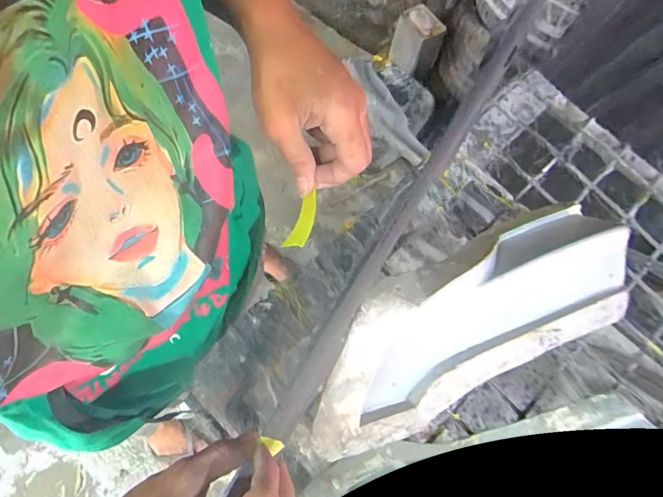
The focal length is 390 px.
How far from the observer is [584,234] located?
1.453 ft

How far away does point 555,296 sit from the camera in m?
0.42

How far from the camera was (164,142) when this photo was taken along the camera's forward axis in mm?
253

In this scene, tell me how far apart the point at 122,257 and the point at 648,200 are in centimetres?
62.9

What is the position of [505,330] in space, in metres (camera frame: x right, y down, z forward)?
(0.173, 0.083, 0.414)

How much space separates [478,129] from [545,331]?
0.26m

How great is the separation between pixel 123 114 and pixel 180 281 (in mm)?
120

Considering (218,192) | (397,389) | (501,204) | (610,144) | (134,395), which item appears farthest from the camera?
(610,144)

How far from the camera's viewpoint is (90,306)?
0.24 meters

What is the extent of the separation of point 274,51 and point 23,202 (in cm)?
18.9

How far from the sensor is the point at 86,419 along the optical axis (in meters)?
0.31

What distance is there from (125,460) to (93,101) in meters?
1.13

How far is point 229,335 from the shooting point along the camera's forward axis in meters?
0.40

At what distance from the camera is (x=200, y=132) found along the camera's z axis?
0.27 meters

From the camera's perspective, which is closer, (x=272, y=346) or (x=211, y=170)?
(x=211, y=170)

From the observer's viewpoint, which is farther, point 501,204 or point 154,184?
point 501,204

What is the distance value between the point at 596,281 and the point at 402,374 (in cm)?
21.9

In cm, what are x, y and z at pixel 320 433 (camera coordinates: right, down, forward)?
(-1.2, 17.6, 36.9)

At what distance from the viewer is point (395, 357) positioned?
15.29 inches

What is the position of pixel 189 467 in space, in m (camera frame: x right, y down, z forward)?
(-0.096, 0.148, 0.252)

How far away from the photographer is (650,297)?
0.52 metres

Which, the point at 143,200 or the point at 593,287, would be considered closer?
the point at 143,200

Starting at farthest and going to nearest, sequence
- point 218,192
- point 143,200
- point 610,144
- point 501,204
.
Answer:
point 610,144, point 501,204, point 218,192, point 143,200
